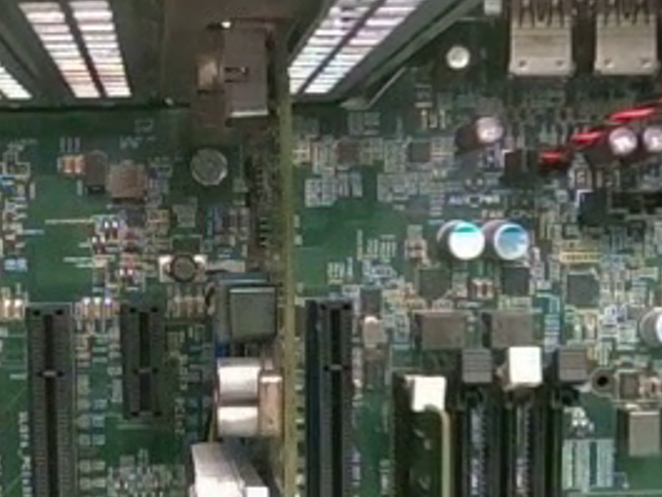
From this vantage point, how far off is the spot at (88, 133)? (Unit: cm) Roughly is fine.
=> 21
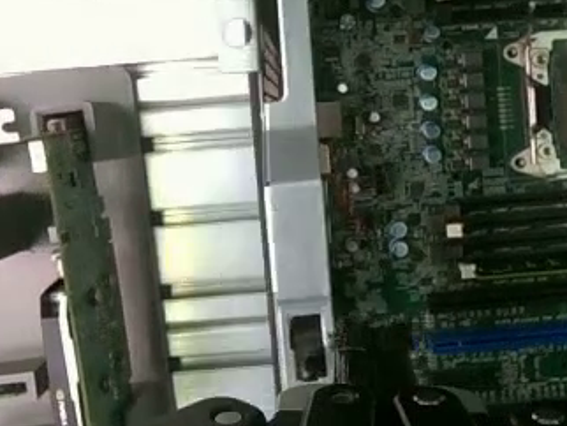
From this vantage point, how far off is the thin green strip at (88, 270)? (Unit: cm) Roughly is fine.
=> 32
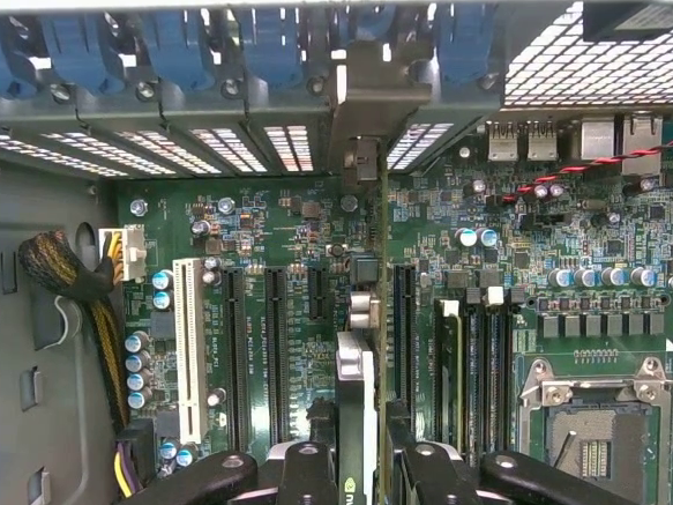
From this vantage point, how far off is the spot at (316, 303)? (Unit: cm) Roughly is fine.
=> 22
